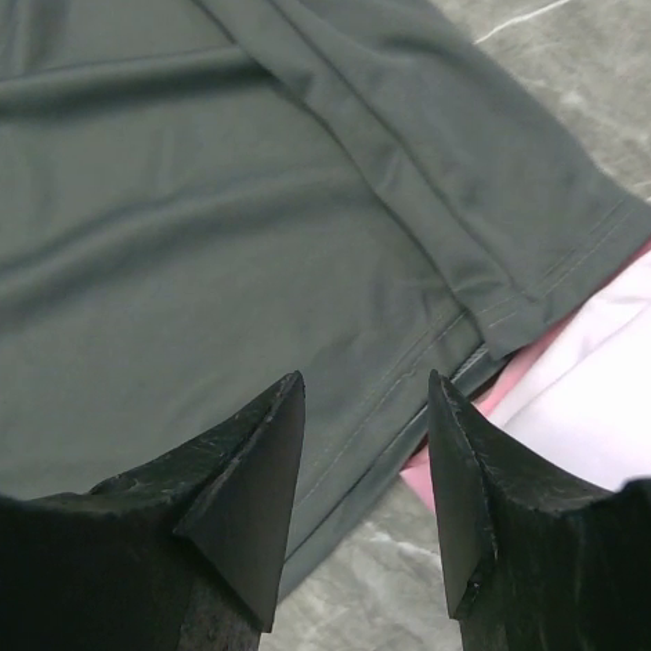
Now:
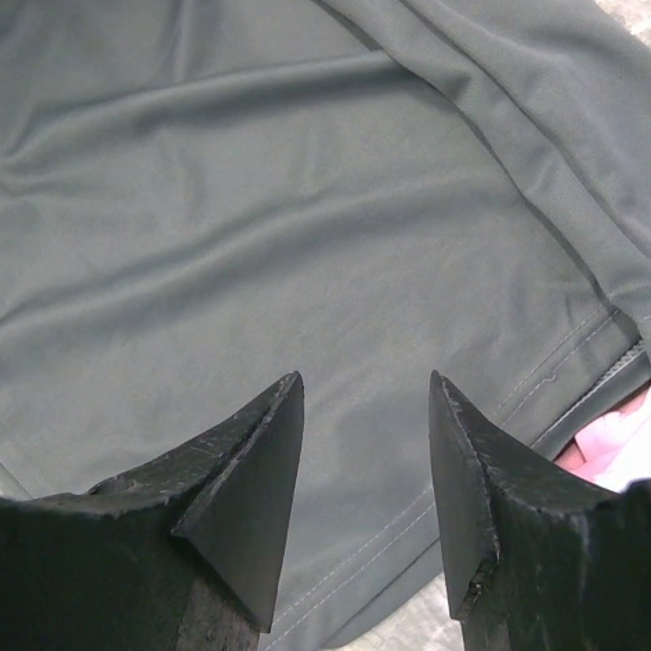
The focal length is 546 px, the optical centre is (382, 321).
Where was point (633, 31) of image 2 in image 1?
[478, 39]
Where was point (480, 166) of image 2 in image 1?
[337, 166]
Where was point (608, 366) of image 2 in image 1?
[464, 359]
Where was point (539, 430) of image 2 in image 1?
[401, 424]
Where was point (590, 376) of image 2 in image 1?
[448, 369]
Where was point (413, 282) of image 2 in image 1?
[274, 282]
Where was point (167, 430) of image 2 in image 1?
[17, 445]
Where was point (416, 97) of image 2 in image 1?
[273, 97]
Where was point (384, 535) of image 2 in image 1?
hidden
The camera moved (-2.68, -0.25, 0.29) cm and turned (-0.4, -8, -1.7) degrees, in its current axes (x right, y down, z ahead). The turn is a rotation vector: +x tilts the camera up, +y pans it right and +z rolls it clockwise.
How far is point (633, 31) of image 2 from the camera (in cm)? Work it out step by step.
Match in image 1: (478, 39)
Lens distortion: small
With the camera's turn undone = (478, 39) rotated by (0.4, 8, 1.7) degrees = (569, 28)
Disparity in x = 569 - 633 = -64 px
Pixels from centre = 569 - 382 = 187 px
Depth = (focal length * move right - pixels from centre * move ahead) / disparity = (546 * (-2.68) - 187 * 0.29) / (-64) = (-1463.28 - 54.23) / (-64) = -1517.51 / (-64) = 23.7 cm
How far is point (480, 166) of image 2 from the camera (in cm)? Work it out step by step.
Match in image 1: (337, 166)
Lens distortion: small
With the camera's turn undone = (337, 166) rotated by (0.4, 8, 1.7) degrees = (418, 162)
Disparity in x = 418 - 480 = -62 px
Pixels from centre = 418 - 382 = 36 px
Depth = (focal length * move right - pixels from centre * move ahead) / disparity = (546 * (-2.68) - 36 * 0.29) / (-62) = (-1463.28 - 10.44) / (-62) = -1473.72 / (-62) = 23.8 cm
